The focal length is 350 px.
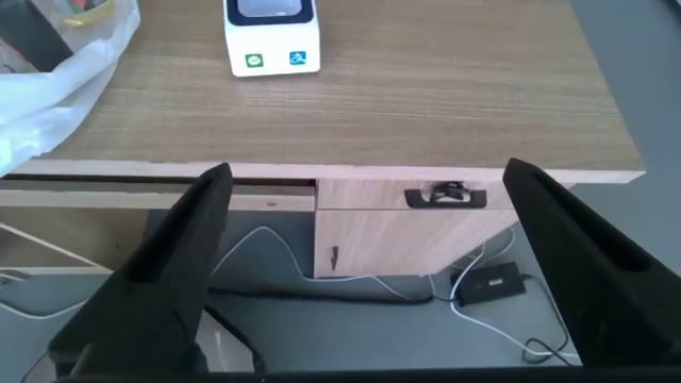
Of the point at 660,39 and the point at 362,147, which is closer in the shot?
the point at 362,147

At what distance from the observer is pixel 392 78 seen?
1.291ft

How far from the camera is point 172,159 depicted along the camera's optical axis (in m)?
0.330

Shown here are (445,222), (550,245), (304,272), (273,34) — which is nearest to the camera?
(550,245)

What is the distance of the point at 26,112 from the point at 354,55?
32.2 cm

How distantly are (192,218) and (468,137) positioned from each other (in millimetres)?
336

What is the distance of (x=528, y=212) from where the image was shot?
4.18 inches

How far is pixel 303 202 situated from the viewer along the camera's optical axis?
0.443 meters

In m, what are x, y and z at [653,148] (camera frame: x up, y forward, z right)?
(0.159, 1.348, 1.254)

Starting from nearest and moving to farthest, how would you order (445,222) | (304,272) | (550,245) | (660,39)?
(550,245)
(445,222)
(304,272)
(660,39)

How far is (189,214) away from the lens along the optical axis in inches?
3.53

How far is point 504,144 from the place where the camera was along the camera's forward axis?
0.367m

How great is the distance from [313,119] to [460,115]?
16.1 centimetres

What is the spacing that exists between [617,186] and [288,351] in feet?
4.208

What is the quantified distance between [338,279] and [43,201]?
70.7cm

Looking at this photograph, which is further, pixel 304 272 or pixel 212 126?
pixel 304 272

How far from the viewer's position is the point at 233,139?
0.344 m

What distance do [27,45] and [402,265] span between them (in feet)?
2.301

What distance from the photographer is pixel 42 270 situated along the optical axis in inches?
35.55

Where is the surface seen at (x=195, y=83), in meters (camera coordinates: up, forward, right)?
(0.113, 0.371, -0.152)

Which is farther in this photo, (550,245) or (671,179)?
(671,179)

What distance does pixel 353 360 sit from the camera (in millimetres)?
895

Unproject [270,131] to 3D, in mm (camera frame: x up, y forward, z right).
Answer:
(58, 351, -67)
